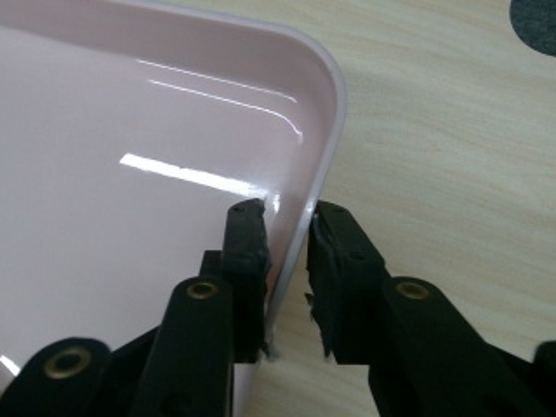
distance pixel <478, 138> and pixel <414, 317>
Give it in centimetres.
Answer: 15.1
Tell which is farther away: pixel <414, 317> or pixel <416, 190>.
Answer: pixel <416, 190>
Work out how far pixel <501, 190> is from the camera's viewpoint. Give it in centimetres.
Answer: 18.5
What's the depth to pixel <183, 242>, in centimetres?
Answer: 16.0
